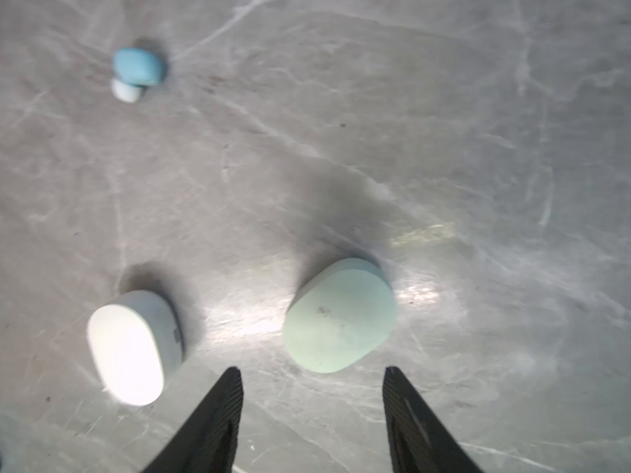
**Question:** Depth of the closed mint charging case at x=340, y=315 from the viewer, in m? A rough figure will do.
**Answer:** 0.12 m

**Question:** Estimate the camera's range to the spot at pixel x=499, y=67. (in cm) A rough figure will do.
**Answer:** 12 cm

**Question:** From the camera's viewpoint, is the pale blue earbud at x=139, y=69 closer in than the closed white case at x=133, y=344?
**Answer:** yes

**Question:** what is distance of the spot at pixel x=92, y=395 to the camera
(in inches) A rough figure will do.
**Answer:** 7 in

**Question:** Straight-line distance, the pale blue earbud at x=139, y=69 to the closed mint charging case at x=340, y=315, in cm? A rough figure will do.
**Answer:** 14 cm

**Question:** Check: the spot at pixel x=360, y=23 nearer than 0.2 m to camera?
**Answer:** yes

